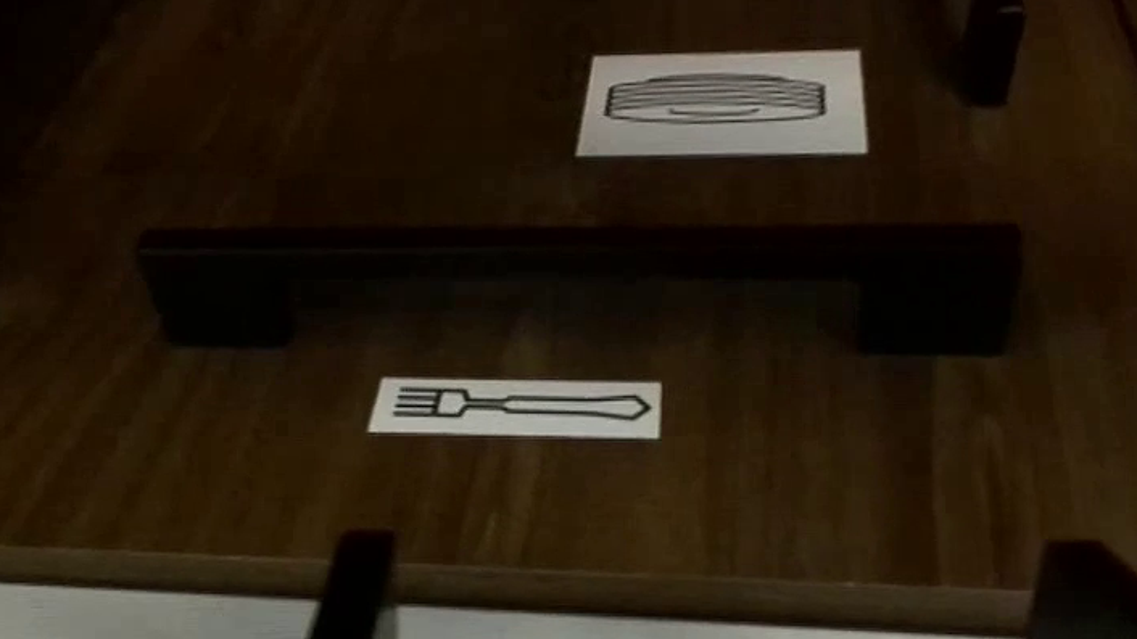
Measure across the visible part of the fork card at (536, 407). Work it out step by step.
Physical size ~ 7.2 cm
Opposite edges: (374, 404), (661, 411)
Apparent size = sqrt((661 - 374)**2 + (411 - 404)**2) = 287 px
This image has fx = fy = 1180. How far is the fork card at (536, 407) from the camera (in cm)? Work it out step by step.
Distance from the camera = focal length * physical size / apparent size = 1180 * 7.2 / 287 = 29.6 cm
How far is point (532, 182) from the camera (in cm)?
36.8
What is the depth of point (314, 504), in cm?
28.1
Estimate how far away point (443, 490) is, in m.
0.28
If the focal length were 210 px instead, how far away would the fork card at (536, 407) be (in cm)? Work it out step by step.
Distance from the camera = focal length * physical size / apparent size = 210 * 7.2 / 287 = 5.3 cm
